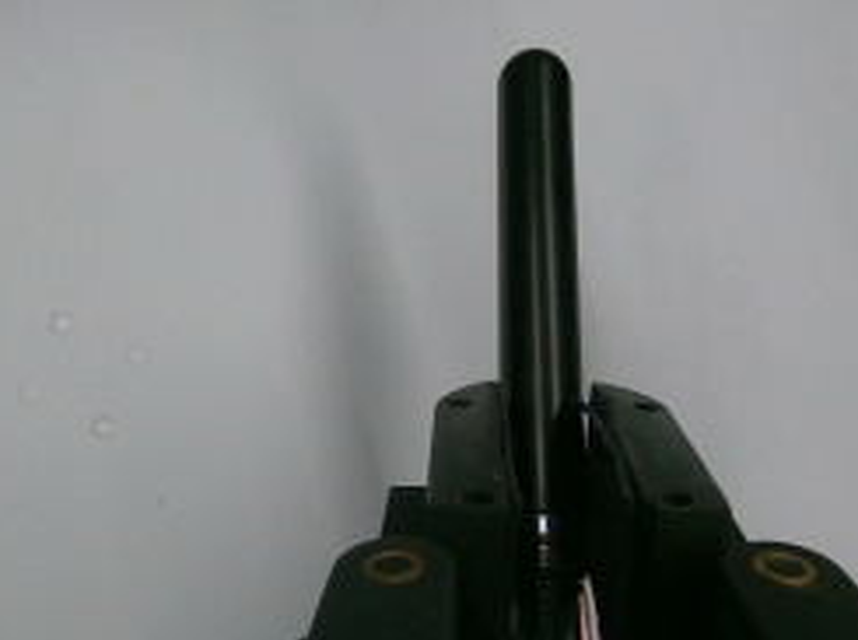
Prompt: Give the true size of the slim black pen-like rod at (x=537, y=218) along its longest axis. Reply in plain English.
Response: Maybe 6.0 cm.

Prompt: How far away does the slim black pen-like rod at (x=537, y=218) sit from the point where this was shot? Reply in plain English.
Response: The slim black pen-like rod at (x=537, y=218) sits about 9.6 cm away.

